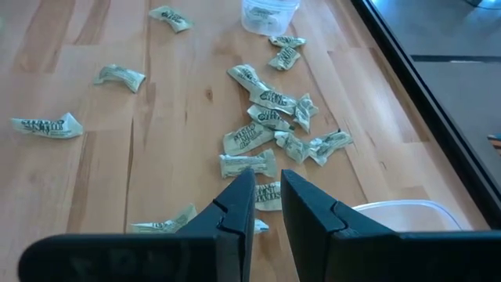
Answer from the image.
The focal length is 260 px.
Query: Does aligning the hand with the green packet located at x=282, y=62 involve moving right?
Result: yes
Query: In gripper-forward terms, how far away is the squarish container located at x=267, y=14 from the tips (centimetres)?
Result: 29.1 cm
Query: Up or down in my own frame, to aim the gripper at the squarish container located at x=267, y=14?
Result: up
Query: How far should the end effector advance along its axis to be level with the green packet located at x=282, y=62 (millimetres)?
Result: 255 mm
